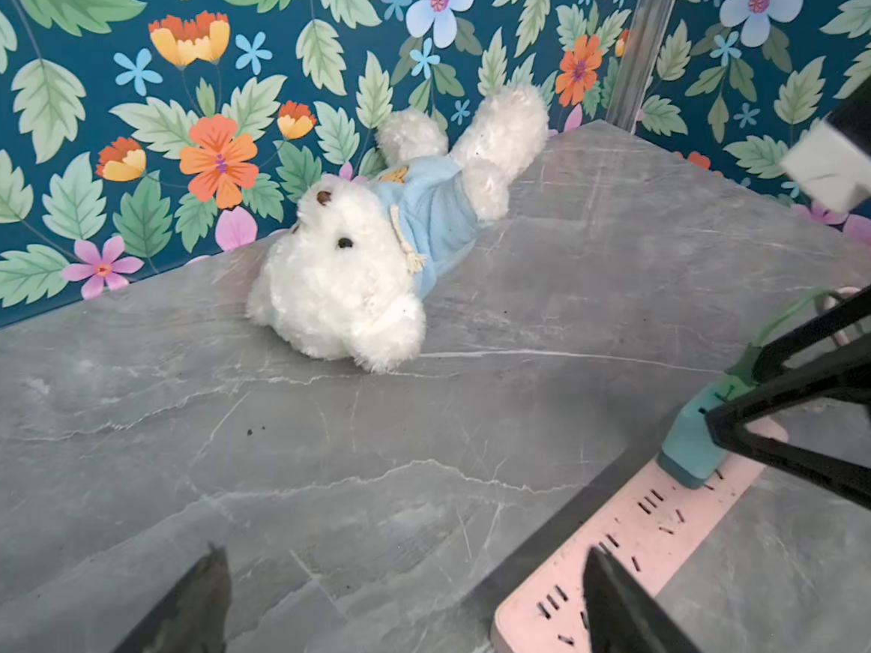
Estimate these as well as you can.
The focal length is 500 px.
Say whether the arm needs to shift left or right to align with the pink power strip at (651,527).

Right, judging by the image.

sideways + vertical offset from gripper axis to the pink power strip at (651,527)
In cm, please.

The gripper should go 13.1 centimeters right and 14.7 centimeters down.

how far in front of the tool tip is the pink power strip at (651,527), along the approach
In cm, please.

Around 13.2 centimeters forward.

